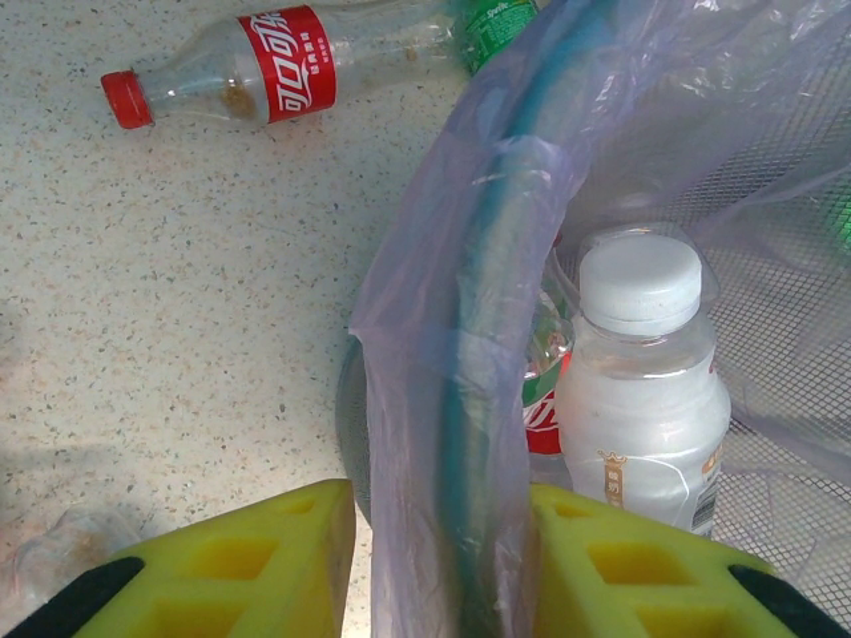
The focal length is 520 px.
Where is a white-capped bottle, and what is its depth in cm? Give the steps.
Pixel: (641, 384)
Edge pixels: (570, 366), (728, 393)
Size in the image = sqrt((728 - 570)**2 + (393 - 366)**2) = 160 px
Actual size ~ 6.4 cm
Distance = focal length * actual size / size in the image = 520 * 6.4 / 160 = 20.8 cm
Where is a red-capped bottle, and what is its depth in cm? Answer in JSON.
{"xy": [267, 67], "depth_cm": 29.9}
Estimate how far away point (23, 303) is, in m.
0.291
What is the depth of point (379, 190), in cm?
37.3
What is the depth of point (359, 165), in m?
0.371
